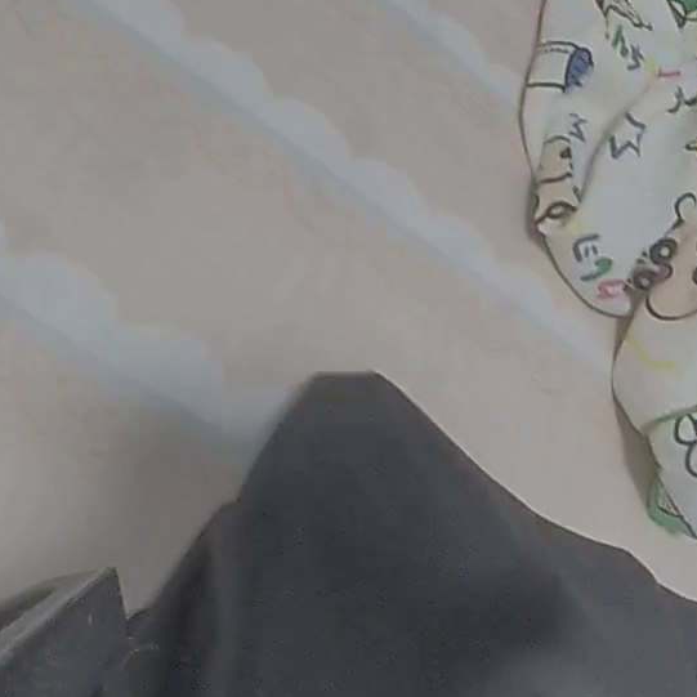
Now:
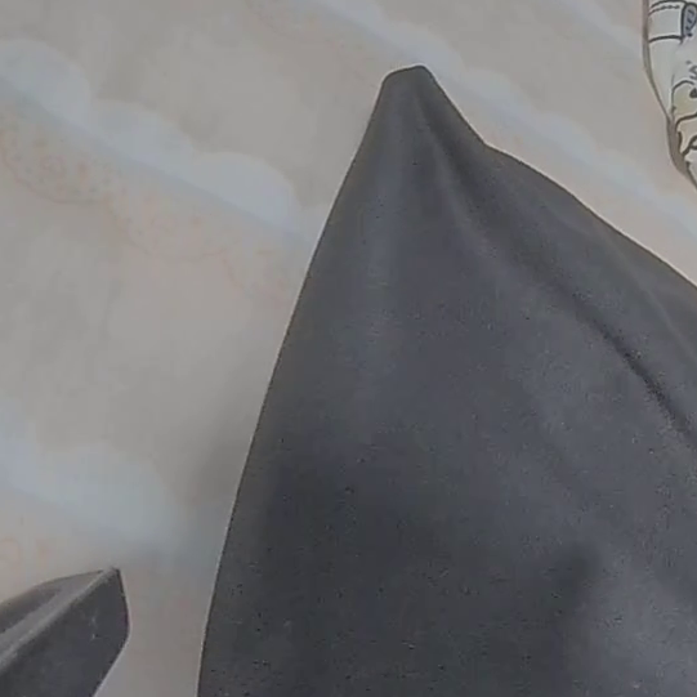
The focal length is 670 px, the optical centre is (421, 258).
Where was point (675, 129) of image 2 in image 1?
[535, 191]
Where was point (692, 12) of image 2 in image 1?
[582, 58]
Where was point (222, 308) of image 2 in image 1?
out of view
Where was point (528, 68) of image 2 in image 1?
[358, 106]
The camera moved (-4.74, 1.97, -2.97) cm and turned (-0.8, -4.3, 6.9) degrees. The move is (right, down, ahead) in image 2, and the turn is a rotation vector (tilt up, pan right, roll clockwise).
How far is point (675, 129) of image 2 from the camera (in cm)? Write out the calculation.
Match in image 1: (535, 191)
Lens distortion: too large to triangulate
Depth ≈ 25.4 cm
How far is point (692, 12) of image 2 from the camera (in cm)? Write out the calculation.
Match in image 1: (582, 58)
Lens distortion: too large to triangulate
Depth ≈ 26.7 cm
